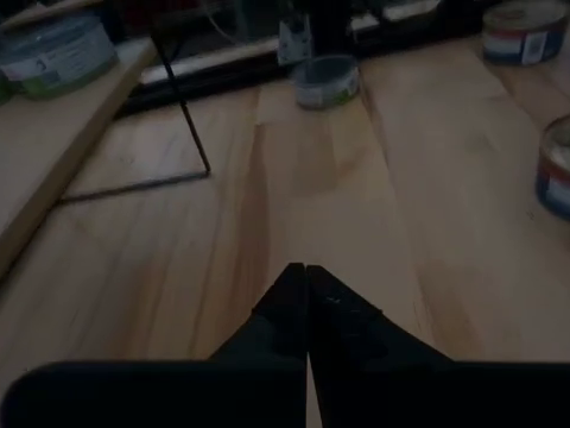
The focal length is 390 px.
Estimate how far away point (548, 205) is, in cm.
27.3
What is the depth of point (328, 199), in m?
0.35
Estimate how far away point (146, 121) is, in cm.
57.1
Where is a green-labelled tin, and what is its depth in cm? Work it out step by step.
Location: (56, 57)
Edges: (7, 77), (108, 40)
Span in pixels = √((108 - 7)² + (77 - 40)²) = 108 px
Physical span ≈ 7.7 cm
Depth = focal length × physical span / span in pixels = 390 × 7.7 / 108 = 27.8 cm
